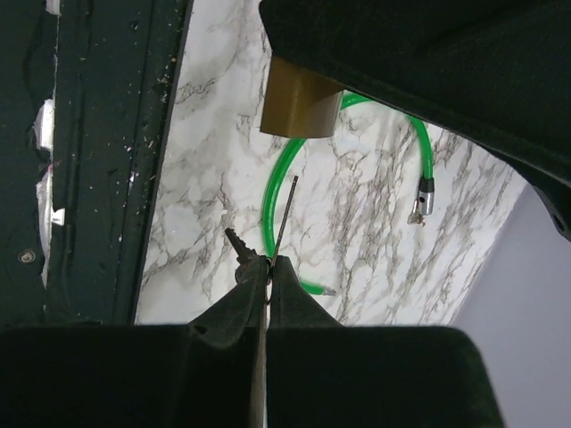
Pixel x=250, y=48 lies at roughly 31.7 centimetres from the camera.
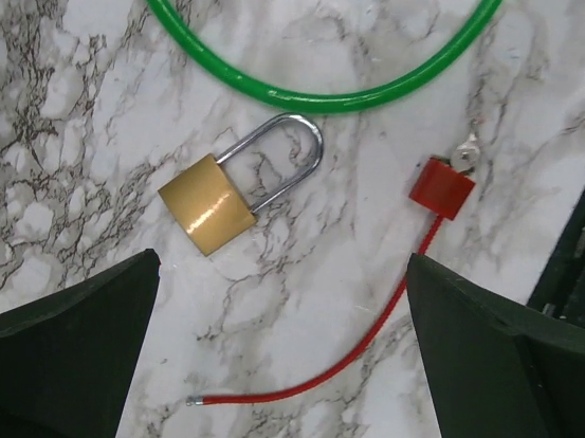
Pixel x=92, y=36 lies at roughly 27.7 centimetres from the camera.
